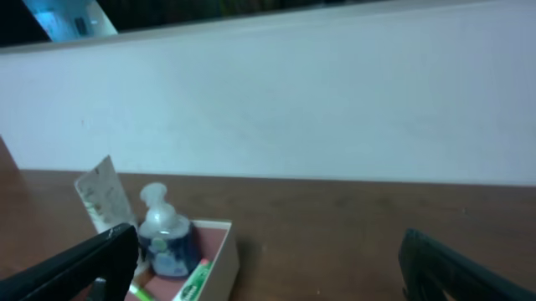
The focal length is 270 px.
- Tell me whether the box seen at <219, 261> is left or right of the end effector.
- left
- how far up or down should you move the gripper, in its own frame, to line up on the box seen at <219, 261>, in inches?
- down by 8 in
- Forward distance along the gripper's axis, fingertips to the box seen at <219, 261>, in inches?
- about 8 in
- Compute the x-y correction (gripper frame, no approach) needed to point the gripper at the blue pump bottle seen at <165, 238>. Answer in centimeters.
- left by 14 cm and down by 20 cm
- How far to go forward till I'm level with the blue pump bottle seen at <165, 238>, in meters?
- about 0.22 m
